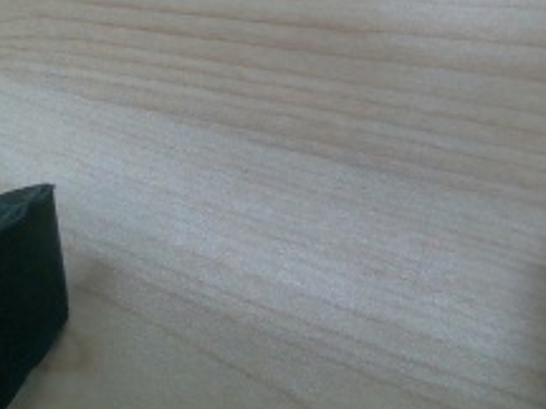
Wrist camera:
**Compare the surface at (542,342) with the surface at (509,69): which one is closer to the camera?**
The surface at (542,342)

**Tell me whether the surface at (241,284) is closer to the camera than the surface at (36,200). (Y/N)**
N

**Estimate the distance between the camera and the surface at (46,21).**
Around 4.9 in

